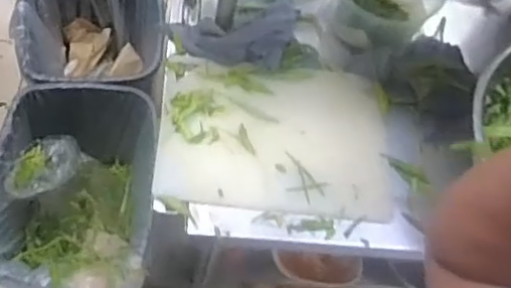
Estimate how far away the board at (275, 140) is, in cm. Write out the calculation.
Edge pixels: (157, 147), (391, 170)
True span: about 30.0 cm
Span in pixels = sqrt((391 - 157)^2 + (170 - 147)^2) = 235 px
Focal length: about 600 px
Depth = focal length * true span / span in pixels = 600 * 30.0 / 235 = 76.6 cm
